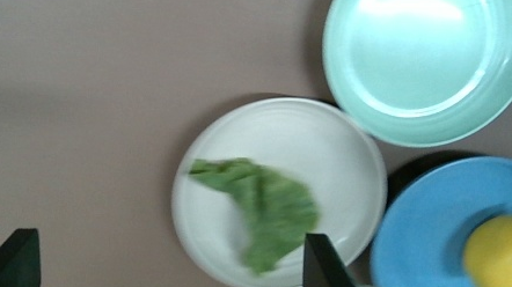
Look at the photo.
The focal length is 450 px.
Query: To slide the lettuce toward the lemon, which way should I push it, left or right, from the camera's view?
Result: Right
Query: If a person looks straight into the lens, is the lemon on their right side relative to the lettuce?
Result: No
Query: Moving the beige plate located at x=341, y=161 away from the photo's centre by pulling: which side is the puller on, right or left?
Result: Right
